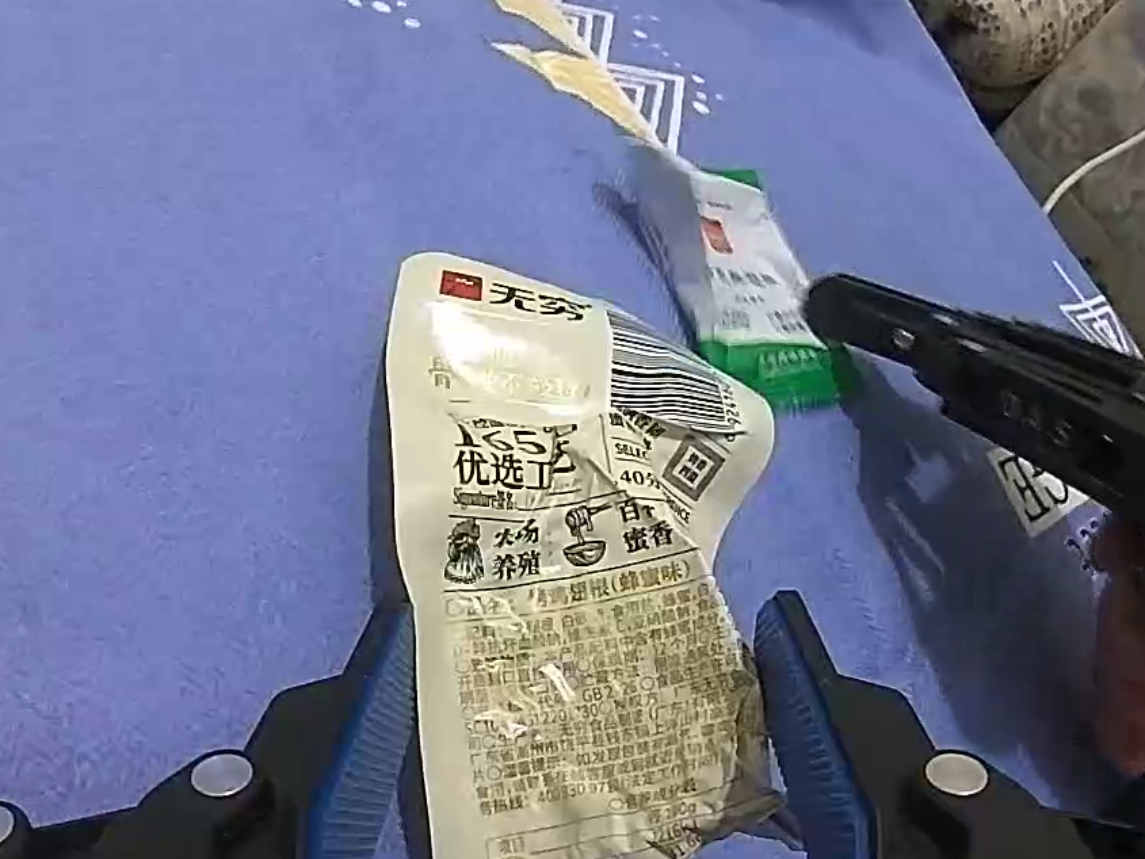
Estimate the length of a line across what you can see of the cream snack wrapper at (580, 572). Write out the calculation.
Real span ≈ 5.1 cm
Edges: (401, 581), (713, 566)
Span in pixels = √((713 - 401)² + (581 - 566)²) = 312 px
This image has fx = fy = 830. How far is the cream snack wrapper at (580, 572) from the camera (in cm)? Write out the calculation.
Distance from the camera = focal length × real span / span in pixels = 830 × 5.1 / 312 = 13.6 cm
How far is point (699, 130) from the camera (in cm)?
30.7
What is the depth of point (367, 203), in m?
0.20
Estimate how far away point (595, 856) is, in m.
0.11
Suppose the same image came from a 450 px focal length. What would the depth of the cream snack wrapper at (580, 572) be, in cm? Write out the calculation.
Distance from the camera = focal length × real span / span in pixels = 450 × 5.1 / 312 = 7.4 cm
